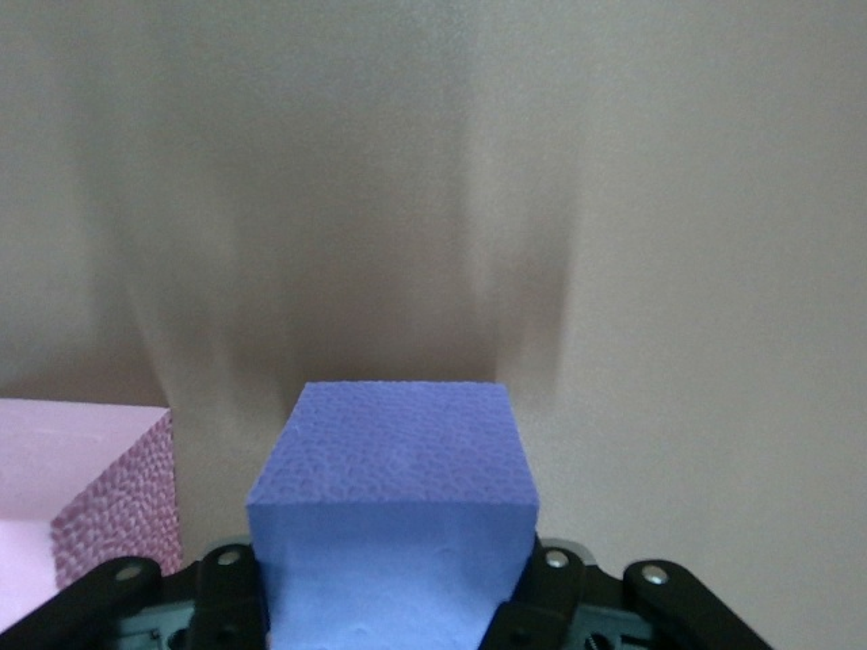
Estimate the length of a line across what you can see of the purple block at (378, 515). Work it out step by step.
Physical size ~ 5.8 cm
Edge pixels: (248, 515), (537, 515)
Apparent size = 537 - 248 = 289 px
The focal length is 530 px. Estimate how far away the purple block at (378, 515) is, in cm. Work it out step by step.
Depth = focal length * physical size / apparent size = 530 * 5.8 / 289 = 10.6 cm
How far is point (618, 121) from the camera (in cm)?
15.2
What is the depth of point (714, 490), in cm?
18.8
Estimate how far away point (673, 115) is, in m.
0.152
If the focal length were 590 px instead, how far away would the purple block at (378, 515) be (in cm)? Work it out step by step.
Depth = focal length * physical size / apparent size = 590 * 5.8 / 289 = 11.8 cm
